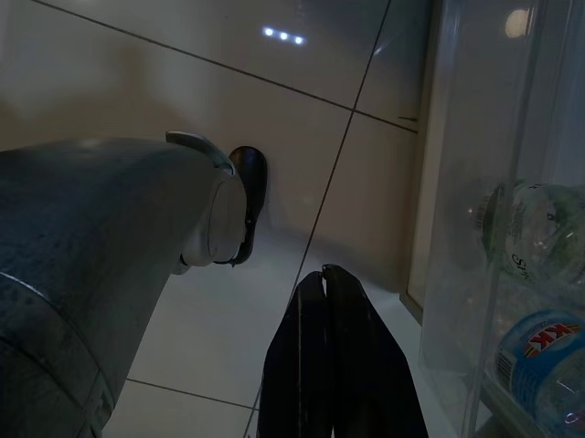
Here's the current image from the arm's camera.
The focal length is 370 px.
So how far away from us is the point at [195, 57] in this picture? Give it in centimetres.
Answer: About 59.7 centimetres.
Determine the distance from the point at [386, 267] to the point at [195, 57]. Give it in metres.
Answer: I'd say 0.491 metres.
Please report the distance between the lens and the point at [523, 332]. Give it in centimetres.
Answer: Looks like 22.1 centimetres.
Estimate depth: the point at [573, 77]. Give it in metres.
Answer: Roughly 0.305 metres from the viewpoint.
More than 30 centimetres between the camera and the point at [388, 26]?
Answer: Yes.
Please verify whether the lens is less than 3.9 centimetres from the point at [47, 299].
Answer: No.
